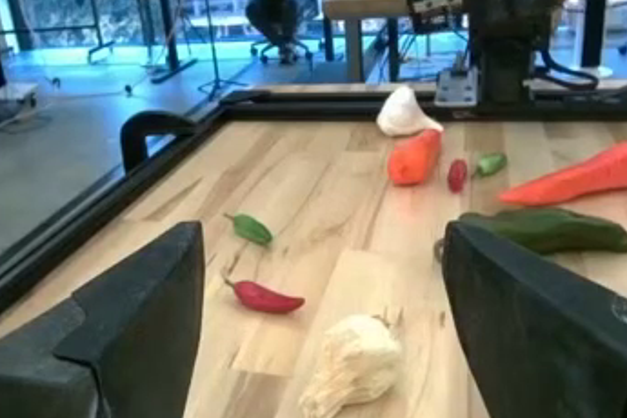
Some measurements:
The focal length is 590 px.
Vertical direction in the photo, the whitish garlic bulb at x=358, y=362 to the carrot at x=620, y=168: up.
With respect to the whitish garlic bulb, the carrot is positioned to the right in the frame.
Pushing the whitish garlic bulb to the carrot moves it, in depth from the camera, farther
